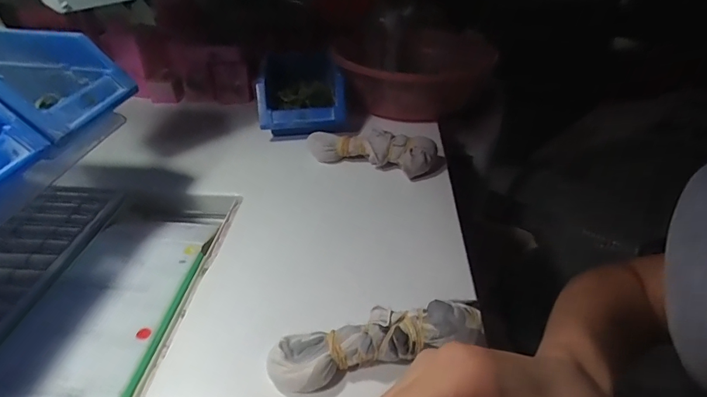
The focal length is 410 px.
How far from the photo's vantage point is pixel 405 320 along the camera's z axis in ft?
1.02

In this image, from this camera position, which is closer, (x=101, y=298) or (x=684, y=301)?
(x=684, y=301)

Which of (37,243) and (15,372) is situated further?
(37,243)

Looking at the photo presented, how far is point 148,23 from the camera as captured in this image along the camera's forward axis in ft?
2.10

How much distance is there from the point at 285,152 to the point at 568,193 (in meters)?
0.90

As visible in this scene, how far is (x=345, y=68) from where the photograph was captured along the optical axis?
0.60 meters

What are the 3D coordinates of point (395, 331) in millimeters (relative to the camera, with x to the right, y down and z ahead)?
(31, 97, 301)

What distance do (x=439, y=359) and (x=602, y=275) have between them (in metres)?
0.21

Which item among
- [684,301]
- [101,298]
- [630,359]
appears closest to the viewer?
[684,301]

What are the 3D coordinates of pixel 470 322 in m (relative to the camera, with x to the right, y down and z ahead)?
(0.086, 0.091, 0.301)

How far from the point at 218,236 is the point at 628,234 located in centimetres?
83.6

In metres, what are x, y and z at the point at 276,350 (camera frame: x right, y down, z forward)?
(-0.057, 0.112, 0.303)

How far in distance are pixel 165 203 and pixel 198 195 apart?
0.04 meters

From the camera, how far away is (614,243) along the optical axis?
0.86 m

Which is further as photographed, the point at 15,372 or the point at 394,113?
the point at 394,113

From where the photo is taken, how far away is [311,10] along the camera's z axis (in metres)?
0.90

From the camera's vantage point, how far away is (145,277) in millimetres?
374

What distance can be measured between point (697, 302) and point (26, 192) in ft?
1.51

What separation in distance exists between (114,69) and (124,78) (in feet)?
0.04

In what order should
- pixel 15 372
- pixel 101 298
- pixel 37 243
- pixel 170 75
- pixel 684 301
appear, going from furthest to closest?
pixel 170 75 > pixel 37 243 > pixel 101 298 > pixel 15 372 > pixel 684 301

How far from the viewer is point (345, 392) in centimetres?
30.1

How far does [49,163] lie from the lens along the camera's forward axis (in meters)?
0.35

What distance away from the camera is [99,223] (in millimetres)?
435
